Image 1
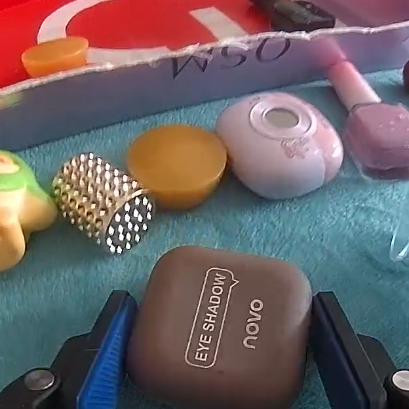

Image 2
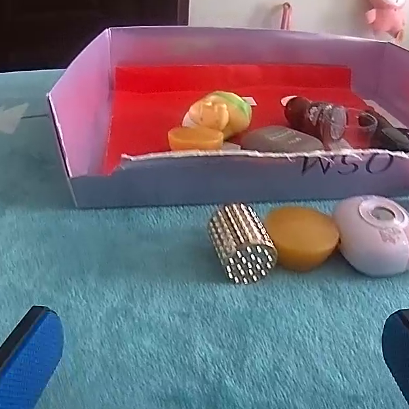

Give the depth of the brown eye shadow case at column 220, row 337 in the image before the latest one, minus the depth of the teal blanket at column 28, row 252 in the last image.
-9.2 centimetres.
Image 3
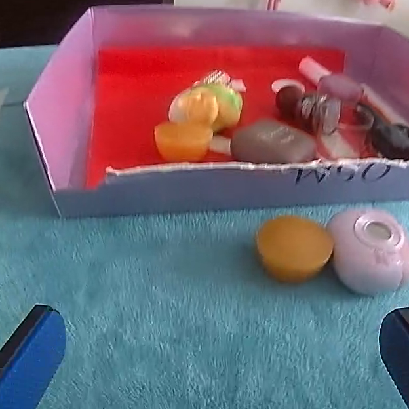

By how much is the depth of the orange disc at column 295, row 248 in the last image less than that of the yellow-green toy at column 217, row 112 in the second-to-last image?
9.8 centimetres.
